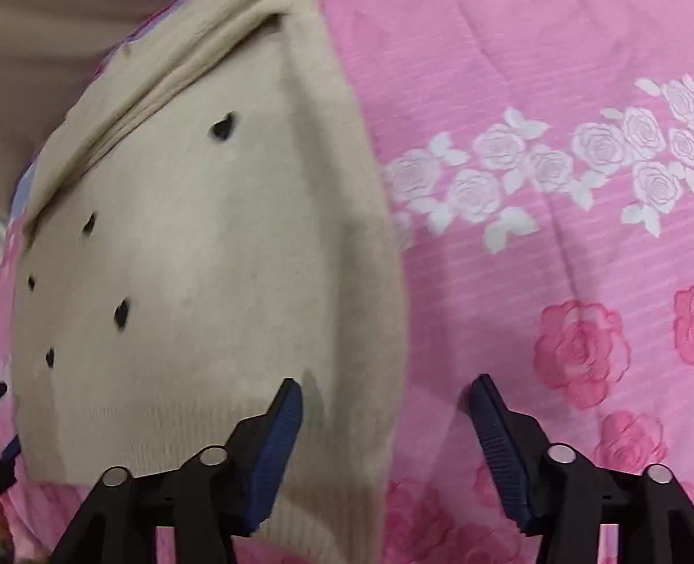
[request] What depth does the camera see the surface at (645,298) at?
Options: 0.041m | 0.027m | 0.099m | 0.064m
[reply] 0.099m
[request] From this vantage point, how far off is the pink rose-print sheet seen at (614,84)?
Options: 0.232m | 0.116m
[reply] 0.116m
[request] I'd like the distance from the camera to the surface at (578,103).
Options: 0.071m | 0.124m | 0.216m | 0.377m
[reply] 0.124m
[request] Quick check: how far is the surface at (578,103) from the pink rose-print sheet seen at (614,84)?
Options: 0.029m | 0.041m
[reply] 0.029m
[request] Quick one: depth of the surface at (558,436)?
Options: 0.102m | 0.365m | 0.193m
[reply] 0.102m
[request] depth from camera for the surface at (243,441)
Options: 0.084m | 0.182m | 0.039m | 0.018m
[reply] 0.084m
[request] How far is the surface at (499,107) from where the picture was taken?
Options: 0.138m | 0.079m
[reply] 0.138m
